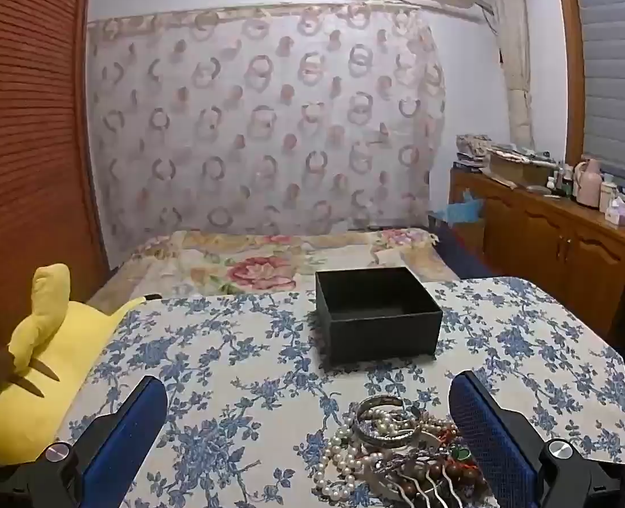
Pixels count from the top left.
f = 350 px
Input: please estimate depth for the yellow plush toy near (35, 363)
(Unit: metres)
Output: 0.454
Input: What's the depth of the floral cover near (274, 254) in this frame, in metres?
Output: 1.431
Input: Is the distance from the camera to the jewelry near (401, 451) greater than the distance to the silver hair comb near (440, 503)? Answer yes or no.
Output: yes
